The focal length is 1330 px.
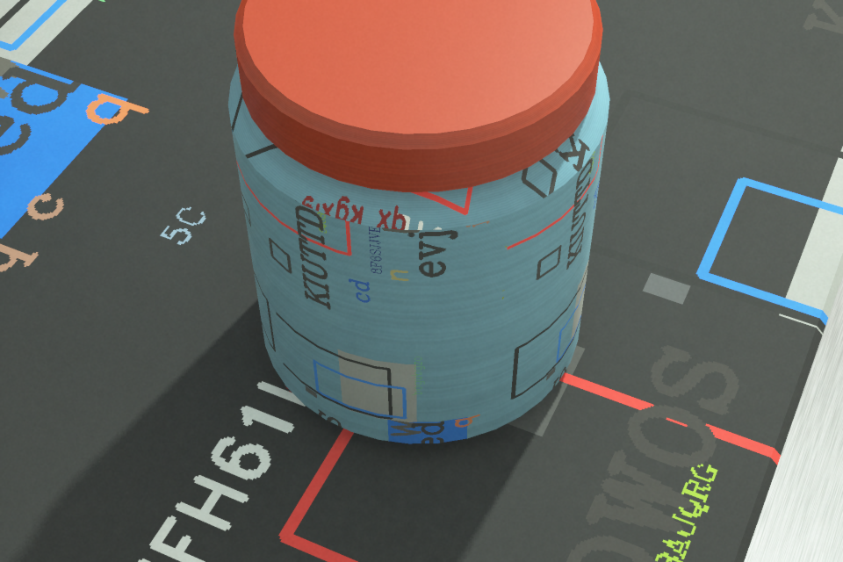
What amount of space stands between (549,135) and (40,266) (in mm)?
161

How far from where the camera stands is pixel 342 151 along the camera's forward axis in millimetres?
244

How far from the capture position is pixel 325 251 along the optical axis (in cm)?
26.3

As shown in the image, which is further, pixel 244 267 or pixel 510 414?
pixel 244 267

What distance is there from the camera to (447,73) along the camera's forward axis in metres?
0.251

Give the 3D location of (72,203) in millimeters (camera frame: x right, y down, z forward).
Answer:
(-96, -21, 366)

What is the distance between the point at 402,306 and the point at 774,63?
0.187 meters

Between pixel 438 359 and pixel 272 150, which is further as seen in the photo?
pixel 438 359

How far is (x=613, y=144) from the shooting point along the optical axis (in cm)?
38.0

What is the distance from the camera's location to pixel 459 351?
28.2cm

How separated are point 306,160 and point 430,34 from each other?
1.37 inches

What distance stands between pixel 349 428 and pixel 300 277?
4.9cm

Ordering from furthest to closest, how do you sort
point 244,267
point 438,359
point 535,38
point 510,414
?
point 244,267, point 510,414, point 438,359, point 535,38

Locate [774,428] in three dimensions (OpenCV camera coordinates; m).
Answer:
(0.084, 0.035, 0.316)

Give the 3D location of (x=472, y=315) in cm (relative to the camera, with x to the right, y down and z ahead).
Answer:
(1.1, 0.7, 27.3)

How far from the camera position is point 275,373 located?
1.074 ft

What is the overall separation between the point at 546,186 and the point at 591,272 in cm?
9.4

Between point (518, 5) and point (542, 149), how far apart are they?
0.105 feet

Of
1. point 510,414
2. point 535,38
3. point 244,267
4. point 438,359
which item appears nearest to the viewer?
point 535,38

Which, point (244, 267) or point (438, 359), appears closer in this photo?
point (438, 359)

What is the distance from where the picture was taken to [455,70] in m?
0.251

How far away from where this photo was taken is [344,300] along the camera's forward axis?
272 mm

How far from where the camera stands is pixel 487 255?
0.261 meters
